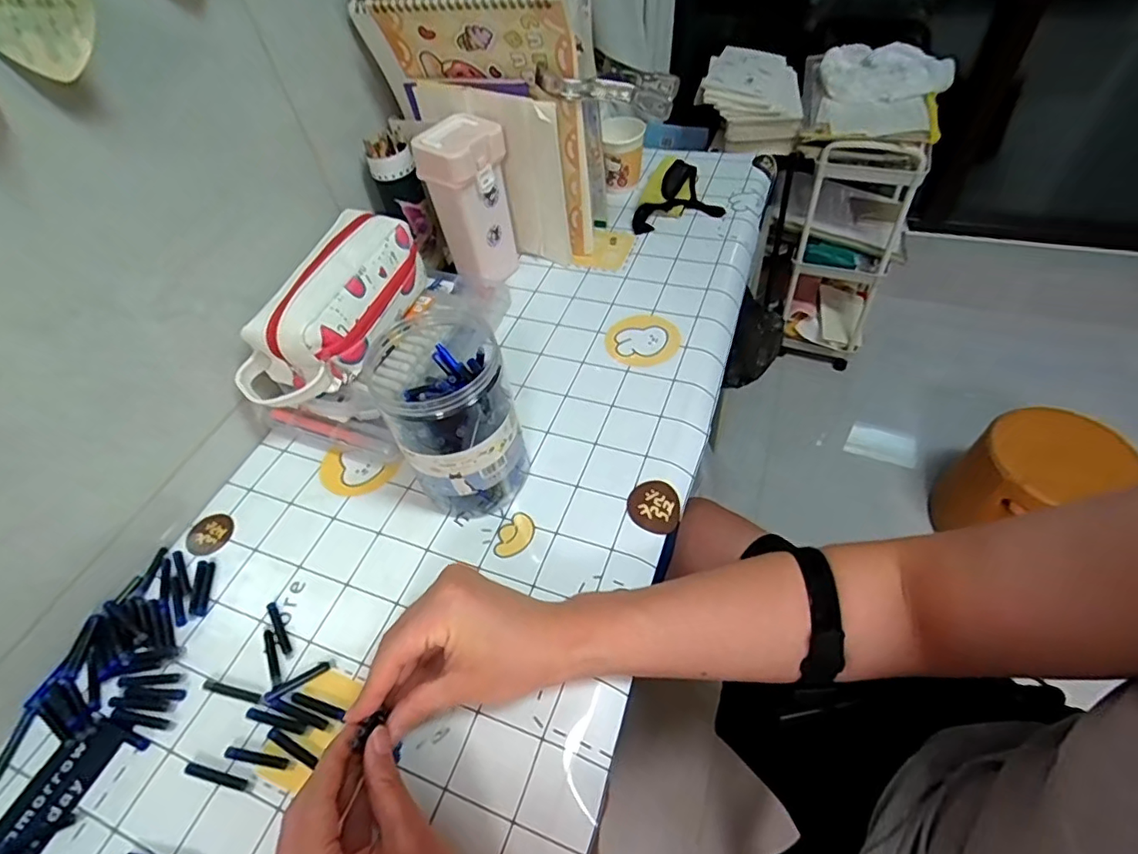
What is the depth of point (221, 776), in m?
0.38
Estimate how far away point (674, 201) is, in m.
0.72
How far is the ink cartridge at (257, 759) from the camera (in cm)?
38.1
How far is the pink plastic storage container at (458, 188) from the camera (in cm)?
62.7
